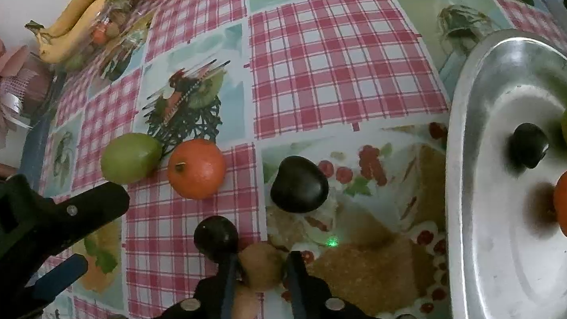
To give the dark fruit seen at (300, 188) more sideways clearance from the green fruit seen at (132, 156), which way should the dark fruit seen at (300, 188) be slid in the image, left or right? Right.
If this image were split down the middle into two tiles, which tile would hold the green fruit seen at (132, 156), right or left? Left.
